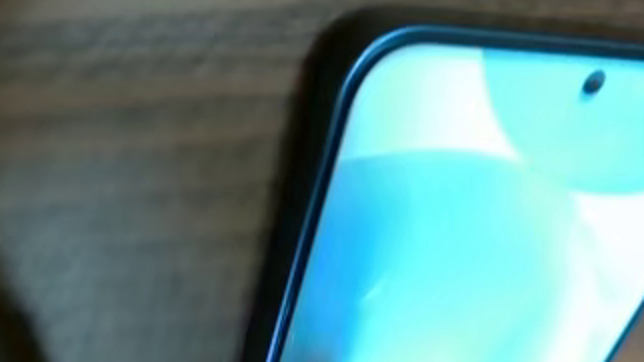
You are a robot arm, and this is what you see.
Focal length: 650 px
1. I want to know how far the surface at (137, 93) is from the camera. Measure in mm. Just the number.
75
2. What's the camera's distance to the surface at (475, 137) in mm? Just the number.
91
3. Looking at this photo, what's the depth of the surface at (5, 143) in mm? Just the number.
70
